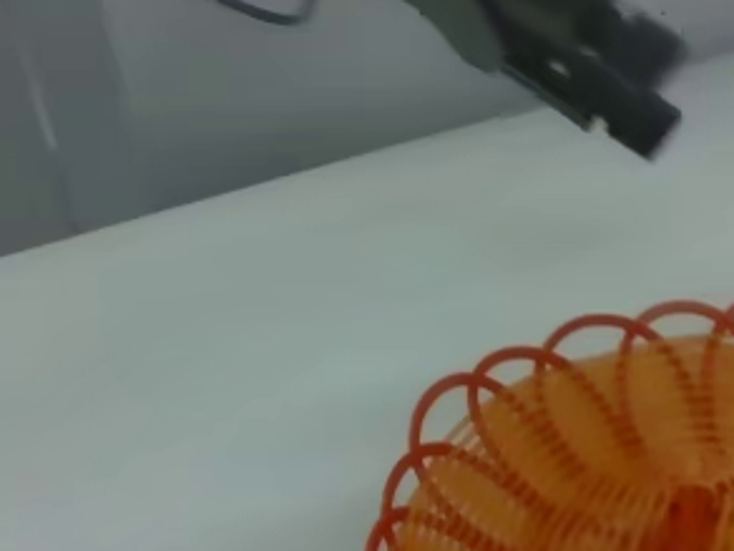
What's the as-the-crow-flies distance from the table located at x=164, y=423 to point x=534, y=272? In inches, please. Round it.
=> 7 inches
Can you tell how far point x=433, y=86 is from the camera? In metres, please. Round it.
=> 0.92 metres
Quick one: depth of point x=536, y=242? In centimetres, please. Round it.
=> 71 centimetres
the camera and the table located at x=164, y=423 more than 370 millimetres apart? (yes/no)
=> yes
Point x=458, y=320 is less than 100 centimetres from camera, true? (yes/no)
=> yes
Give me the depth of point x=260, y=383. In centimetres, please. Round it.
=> 63 centimetres
